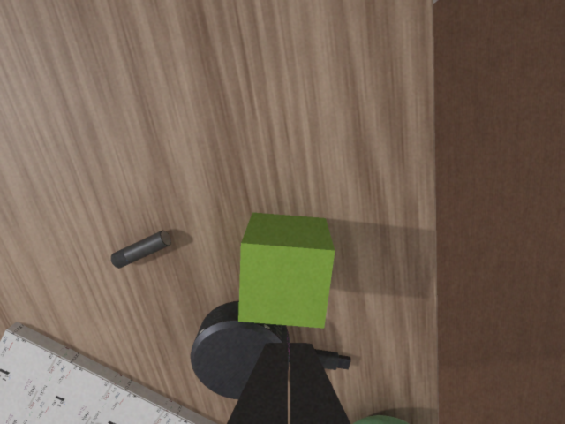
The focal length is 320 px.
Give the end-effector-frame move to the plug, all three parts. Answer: 4.2 cm to the right; 14.6 cm down; 15.0 cm forward
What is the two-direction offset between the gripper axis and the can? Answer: 4.7 cm to the left; 11.4 cm down
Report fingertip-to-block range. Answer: approx. 10.2 cm
